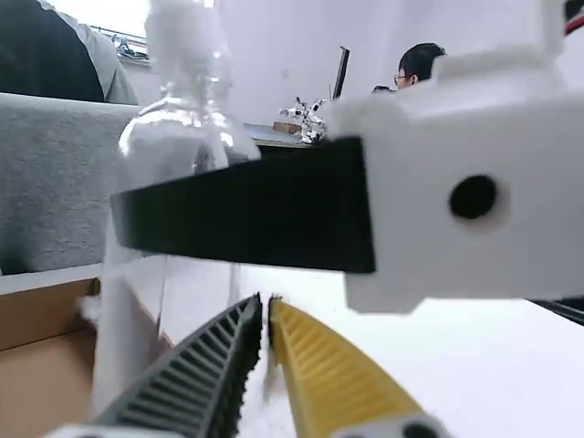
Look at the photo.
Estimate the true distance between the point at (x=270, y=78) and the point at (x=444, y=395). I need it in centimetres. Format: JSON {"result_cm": 260.9}
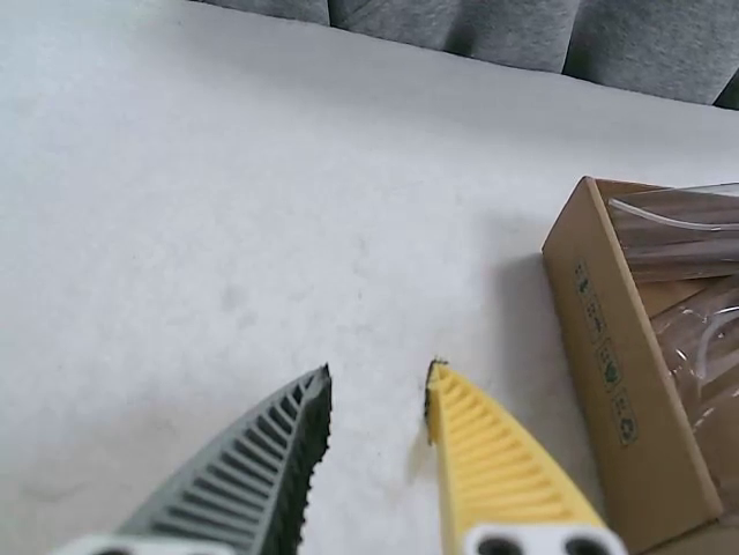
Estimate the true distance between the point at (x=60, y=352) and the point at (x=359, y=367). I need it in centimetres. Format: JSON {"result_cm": 10.9}
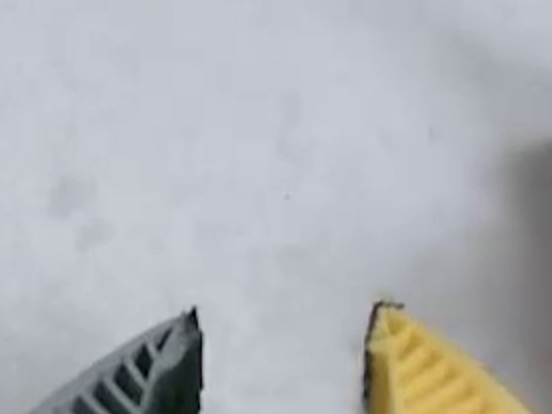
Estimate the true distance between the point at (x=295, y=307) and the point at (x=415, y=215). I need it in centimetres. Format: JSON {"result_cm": 4.3}
